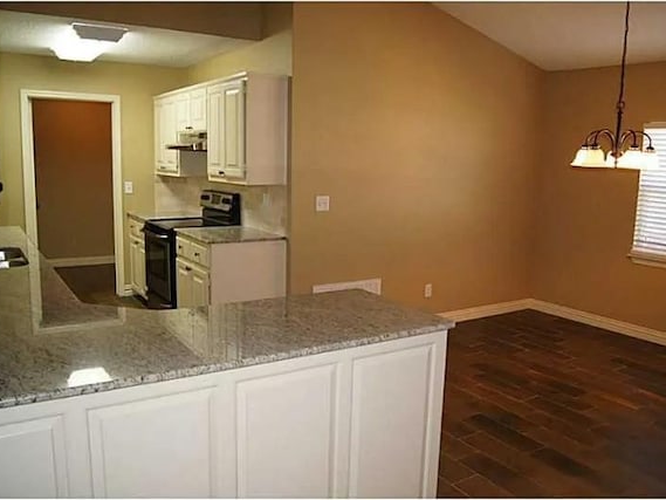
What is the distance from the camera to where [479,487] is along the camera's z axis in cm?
284

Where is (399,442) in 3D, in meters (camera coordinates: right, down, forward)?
(0.25, 0.71, 2.22)

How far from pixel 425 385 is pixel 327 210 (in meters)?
2.66

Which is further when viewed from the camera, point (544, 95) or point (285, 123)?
point (544, 95)

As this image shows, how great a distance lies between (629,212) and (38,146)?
718 centimetres

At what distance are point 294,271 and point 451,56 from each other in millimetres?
2366

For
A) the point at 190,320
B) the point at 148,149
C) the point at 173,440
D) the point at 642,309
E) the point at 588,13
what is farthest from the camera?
the point at 148,149

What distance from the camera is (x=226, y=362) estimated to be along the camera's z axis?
183 centimetres

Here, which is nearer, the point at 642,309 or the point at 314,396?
the point at 314,396

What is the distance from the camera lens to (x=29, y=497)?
1.63m

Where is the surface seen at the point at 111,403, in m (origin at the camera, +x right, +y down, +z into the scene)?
(-0.62, 0.43, 1.69)

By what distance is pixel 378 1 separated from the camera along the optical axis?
4754 millimetres

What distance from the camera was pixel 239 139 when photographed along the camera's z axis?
4546 millimetres

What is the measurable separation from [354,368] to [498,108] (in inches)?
167

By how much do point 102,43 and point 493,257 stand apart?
13.0 ft

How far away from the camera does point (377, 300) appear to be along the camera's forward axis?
99.8 inches

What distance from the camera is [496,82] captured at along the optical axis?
5.58 metres

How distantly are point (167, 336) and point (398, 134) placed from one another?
3.47 m

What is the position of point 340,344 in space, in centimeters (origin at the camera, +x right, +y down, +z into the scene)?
(2, 32, 201)

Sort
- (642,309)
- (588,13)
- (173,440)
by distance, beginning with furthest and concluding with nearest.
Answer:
(642,309), (588,13), (173,440)

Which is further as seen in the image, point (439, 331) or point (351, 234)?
point (351, 234)

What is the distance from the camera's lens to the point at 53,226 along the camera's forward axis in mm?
8205

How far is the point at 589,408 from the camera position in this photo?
376 cm
